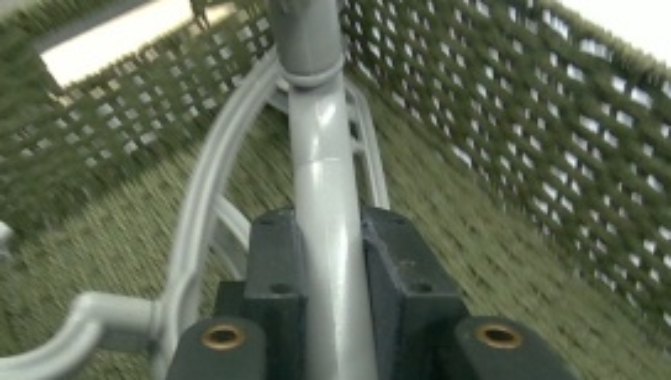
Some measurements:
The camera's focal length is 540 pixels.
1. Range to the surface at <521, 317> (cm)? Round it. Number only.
26
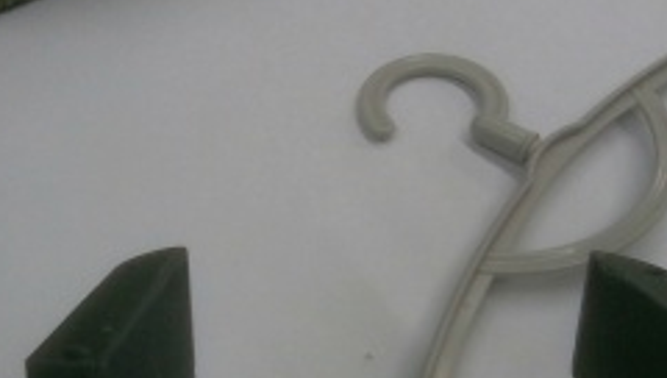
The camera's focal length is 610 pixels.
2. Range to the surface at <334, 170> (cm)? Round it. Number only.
25
